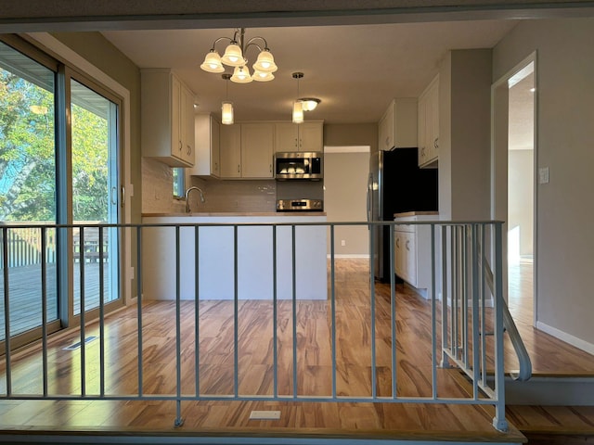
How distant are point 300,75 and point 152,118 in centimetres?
155

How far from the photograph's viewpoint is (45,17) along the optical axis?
1.48 meters

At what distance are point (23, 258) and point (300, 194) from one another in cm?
425

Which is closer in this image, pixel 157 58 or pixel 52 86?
pixel 52 86

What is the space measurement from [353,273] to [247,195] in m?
2.05

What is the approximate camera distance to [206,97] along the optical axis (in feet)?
16.1

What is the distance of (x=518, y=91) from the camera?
4539mm

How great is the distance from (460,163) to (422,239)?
891 millimetres

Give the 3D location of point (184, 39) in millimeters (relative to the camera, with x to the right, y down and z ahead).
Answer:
(-930, -1511, 3295)

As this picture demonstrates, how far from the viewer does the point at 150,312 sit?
3465 mm

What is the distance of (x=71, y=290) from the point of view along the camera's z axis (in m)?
2.88

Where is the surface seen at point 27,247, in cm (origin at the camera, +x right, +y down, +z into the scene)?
(-170, 16, 252)

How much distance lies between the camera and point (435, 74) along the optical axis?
416cm

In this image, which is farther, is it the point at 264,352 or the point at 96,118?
the point at 96,118

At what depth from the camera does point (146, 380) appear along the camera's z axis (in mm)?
2004

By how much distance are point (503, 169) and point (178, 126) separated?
3178 millimetres

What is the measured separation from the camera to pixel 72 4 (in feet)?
4.70

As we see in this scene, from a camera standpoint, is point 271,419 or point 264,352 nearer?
point 271,419

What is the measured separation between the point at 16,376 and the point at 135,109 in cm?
264

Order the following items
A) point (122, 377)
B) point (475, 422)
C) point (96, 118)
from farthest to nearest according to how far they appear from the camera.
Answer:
point (96, 118), point (122, 377), point (475, 422)

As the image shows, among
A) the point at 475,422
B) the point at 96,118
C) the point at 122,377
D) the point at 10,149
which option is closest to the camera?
the point at 475,422

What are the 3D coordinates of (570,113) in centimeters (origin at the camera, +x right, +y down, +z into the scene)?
(173, -69, 252)

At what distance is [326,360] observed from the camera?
7.56ft
